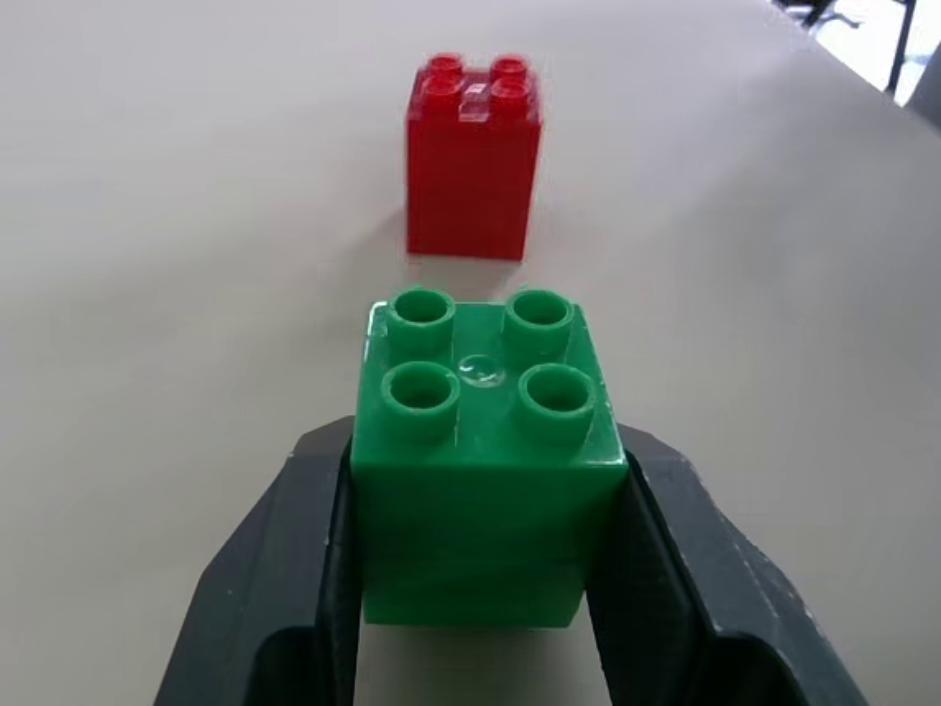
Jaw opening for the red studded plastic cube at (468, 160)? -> 0.033 metres
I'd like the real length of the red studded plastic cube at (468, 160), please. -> 0.048 metres
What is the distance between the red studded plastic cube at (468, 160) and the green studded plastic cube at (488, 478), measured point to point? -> 0.108 metres
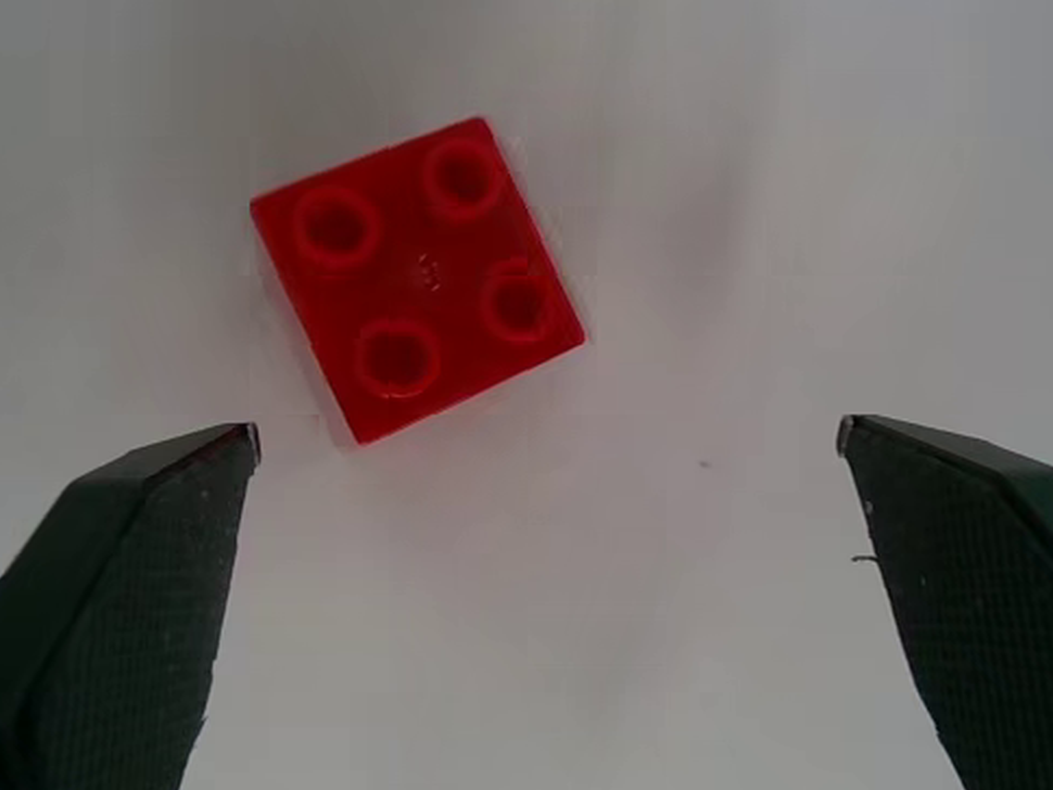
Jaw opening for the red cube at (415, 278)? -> 0.035 metres
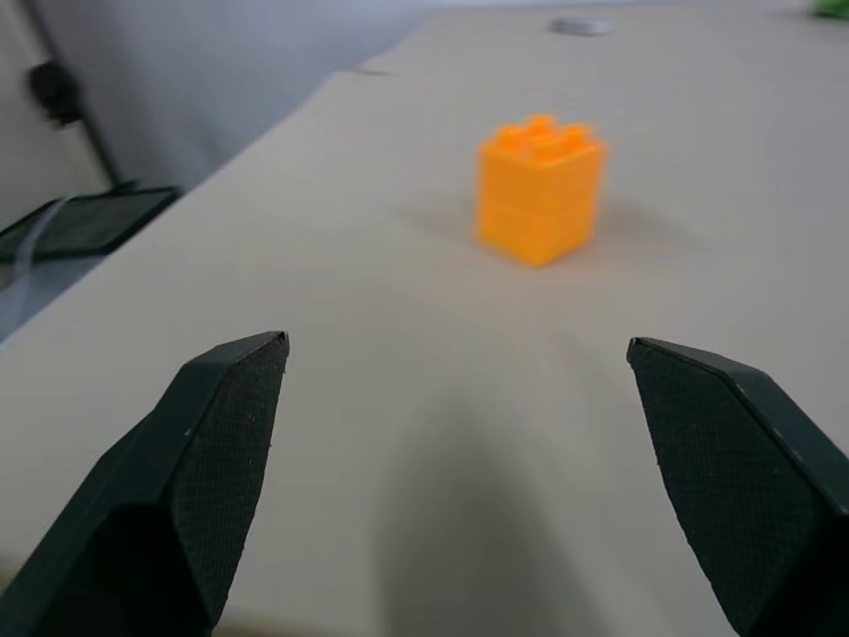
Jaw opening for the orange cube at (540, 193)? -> 0.047 metres
